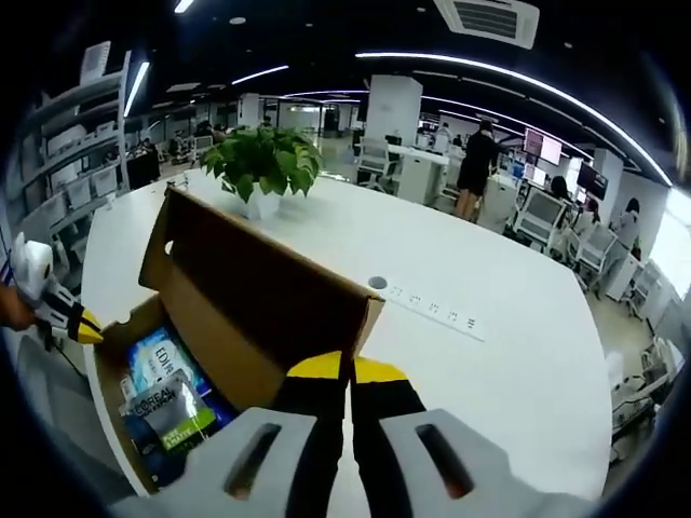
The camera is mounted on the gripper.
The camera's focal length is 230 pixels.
Give an estimate of the distance between the spot at pixel <446, 108> and the spot at pixel <329, 139>. Report lengths in m. A rough figure will do. -> 3.4 metres
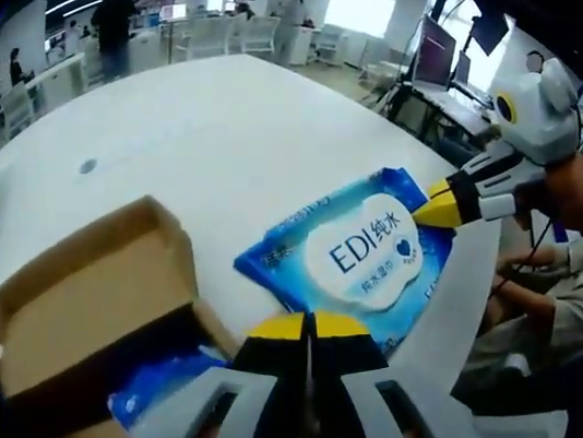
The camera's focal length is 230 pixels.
Give an estimate of the distance between the spot at pixel <135, 280> and the spot at pixel <157, 42>. Report lengths in m. A rough figure will do. -> 3.0 metres
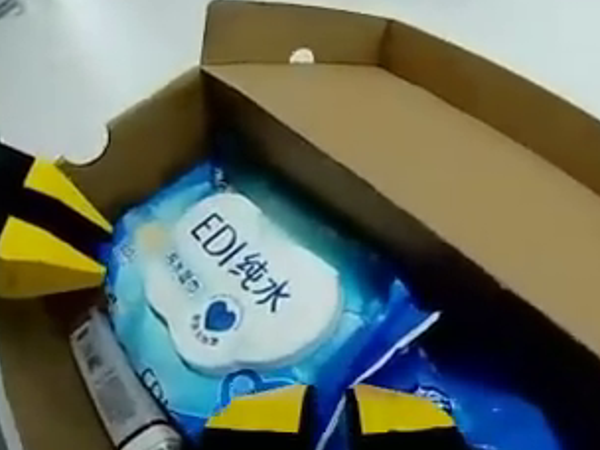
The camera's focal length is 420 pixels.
Give an estimate of the distance between the spot at pixel <368, 328> and the spot at pixel <545, 46>. Report lengths in m. A rough figure will do. -> 0.3 metres
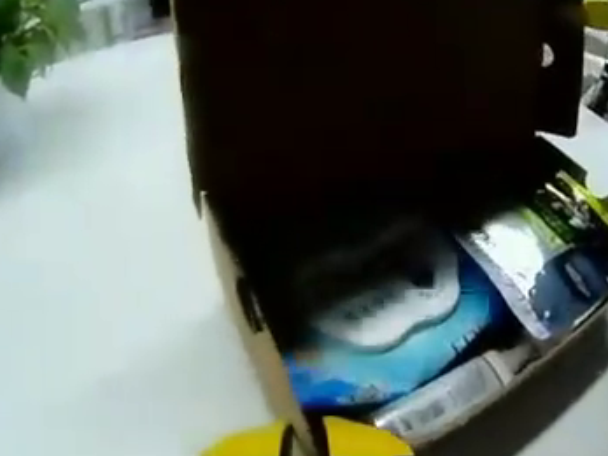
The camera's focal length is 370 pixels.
Give an estimate of the distance between the spot at pixel <60, 135> and the spot at pixel <454, 348>. Report lengths in m. A rough figure will do. -> 0.6 metres
